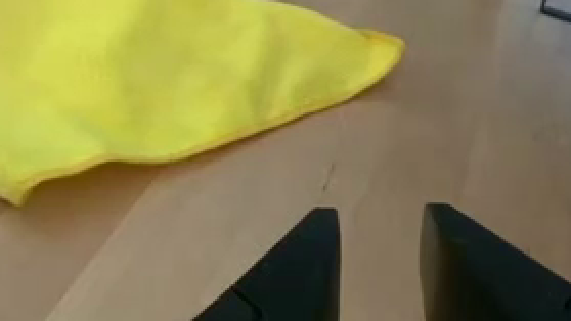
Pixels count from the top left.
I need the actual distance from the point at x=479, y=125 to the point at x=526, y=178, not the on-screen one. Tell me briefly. I'd say 46mm.
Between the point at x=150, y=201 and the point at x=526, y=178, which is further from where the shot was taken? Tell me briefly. That's the point at x=526, y=178.
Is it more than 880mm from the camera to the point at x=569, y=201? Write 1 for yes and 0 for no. 0
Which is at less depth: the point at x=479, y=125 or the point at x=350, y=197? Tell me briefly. That's the point at x=350, y=197.
